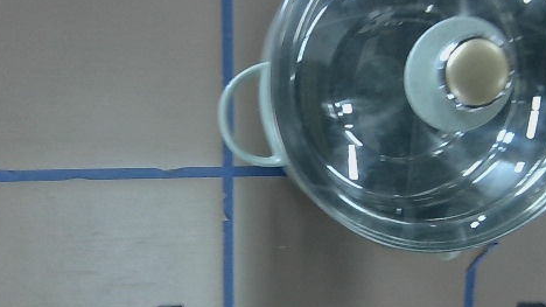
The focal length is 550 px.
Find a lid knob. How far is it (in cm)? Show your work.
Position in the image: (477, 72)
Edge pixels: (453, 95), (499, 49)
Size in the image = sqrt((499 - 453)**2 + (95 - 49)**2) = 65 px
Actual size ~ 3.6 cm
Distance from the camera = focal length * actual size / size in the image = 550 * 3.6 / 65 = 30.5 cm
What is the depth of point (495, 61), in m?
0.308
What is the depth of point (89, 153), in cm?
48.2
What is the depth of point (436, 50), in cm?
32.1
